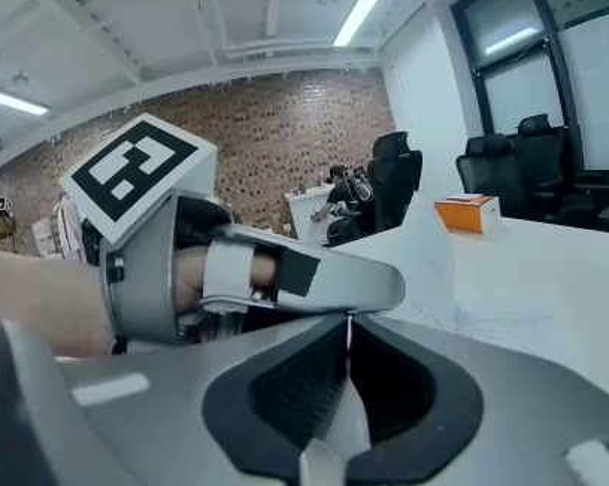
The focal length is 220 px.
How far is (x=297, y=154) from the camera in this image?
2751mm

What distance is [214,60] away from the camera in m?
1.963

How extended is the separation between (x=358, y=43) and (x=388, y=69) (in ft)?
1.921

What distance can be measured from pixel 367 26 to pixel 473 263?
10.853 feet

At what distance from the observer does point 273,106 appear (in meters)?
2.555

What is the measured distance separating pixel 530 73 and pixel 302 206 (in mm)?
2794

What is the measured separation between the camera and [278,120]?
8.551 ft

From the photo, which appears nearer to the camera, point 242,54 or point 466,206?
point 466,206

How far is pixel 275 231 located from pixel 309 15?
8.717ft

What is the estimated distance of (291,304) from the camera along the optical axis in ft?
0.326

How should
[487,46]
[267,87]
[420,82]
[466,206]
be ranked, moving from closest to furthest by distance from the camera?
[466,206] → [487,46] → [420,82] → [267,87]

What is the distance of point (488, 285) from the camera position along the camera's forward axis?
0.269 metres

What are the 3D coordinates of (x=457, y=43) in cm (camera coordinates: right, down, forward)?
(149.0, -200.8, 138.4)

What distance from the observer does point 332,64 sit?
7.956 feet

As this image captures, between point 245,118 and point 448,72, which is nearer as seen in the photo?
point 448,72

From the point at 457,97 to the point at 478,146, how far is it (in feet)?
2.729

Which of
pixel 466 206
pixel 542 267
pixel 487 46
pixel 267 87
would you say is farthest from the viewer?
pixel 267 87

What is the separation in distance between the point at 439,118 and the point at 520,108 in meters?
0.869

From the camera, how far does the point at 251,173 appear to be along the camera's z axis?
2.734 metres

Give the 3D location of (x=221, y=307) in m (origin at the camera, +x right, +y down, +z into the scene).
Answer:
(-0.039, 0.030, 0.105)

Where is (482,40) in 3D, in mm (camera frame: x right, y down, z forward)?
(1693, -1966, 1207)

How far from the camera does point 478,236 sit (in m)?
0.416

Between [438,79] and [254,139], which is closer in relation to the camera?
[438,79]
